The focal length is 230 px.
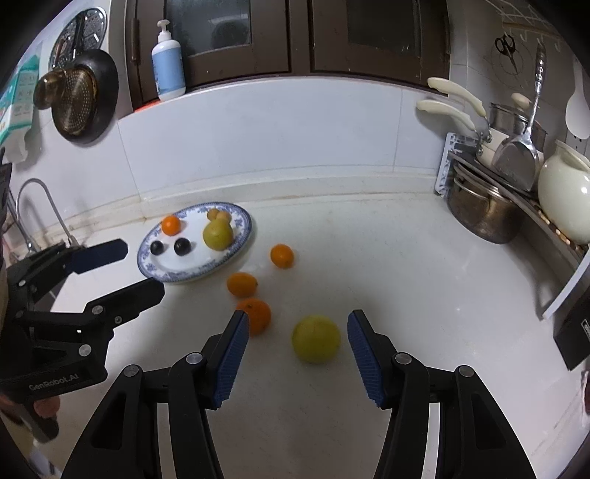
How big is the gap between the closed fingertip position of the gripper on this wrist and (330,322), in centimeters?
8.7

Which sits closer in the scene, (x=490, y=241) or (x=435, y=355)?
(x=435, y=355)

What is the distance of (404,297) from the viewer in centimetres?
27.1

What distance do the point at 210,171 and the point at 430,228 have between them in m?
0.452

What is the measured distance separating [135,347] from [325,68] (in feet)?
1.915

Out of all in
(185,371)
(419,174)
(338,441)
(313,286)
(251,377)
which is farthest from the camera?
(419,174)

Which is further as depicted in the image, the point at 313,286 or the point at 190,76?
the point at 190,76

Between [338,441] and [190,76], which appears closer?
[338,441]

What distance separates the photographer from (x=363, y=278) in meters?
0.299

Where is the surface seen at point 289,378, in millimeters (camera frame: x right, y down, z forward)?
(-9, 124, 203)

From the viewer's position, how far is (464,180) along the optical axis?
1.144 ft

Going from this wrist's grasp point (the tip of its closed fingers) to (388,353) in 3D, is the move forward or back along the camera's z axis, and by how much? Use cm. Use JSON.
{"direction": "back", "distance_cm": 5.1}

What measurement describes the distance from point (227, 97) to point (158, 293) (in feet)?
1.222

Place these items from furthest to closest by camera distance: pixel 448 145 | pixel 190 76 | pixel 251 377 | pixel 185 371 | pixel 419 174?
pixel 419 174 → pixel 448 145 → pixel 190 76 → pixel 251 377 → pixel 185 371

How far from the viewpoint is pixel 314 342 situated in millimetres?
195

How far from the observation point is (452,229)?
0.377 metres

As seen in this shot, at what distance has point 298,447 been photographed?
0.148 meters

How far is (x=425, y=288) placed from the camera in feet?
0.911

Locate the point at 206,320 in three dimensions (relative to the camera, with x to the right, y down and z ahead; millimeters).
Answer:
(-112, 82, 254)

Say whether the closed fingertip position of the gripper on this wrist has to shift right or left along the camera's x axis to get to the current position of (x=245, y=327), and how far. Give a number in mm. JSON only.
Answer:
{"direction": "left", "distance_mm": 29}

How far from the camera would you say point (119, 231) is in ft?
1.390

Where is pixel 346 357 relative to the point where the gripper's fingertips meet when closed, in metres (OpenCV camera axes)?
(0.049, 0.072, 0.088)

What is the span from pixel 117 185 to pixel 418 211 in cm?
68.3

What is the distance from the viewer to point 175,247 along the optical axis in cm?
32.9

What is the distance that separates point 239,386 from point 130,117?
505 millimetres

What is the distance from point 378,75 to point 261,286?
49.1 cm

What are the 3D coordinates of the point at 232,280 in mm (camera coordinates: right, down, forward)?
(-81, 33, 270)
